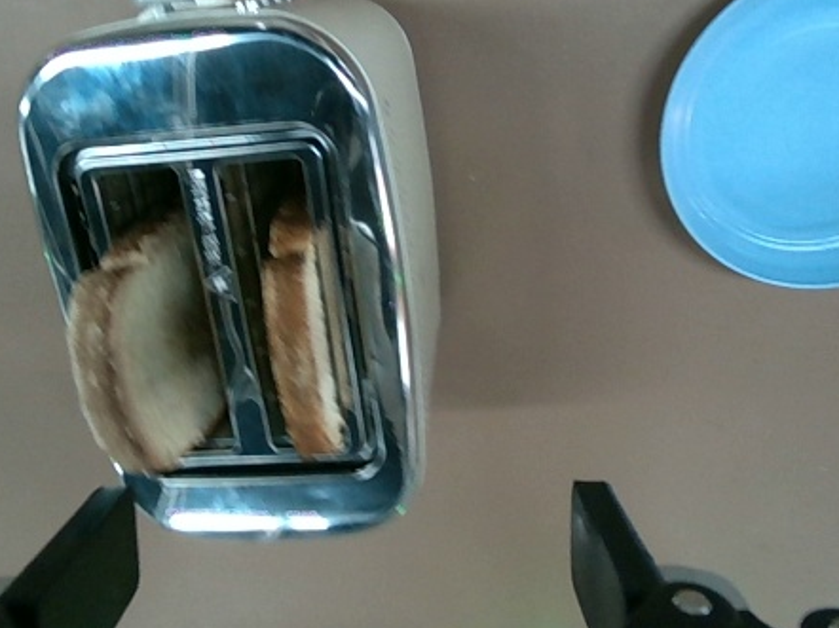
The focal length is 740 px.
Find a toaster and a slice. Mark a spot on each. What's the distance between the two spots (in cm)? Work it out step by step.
Toaster: at (185, 109), depth: about 28.5 cm
Slice: at (147, 374), depth: about 29.8 cm
Difference across the image: about 10.8 cm
Depth difference = 29.8 - 28.5 = 1.3 cm
Straight-line distance = sqrt(difference across the image^2 + depth difference^2) = sqrt(10.8^2 + 1.3^2) = 10.9 cm
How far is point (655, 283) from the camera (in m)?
0.490
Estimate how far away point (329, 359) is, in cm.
30.8
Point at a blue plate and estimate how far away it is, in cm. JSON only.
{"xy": [836, 126], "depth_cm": 43.7}
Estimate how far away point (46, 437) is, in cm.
57.6
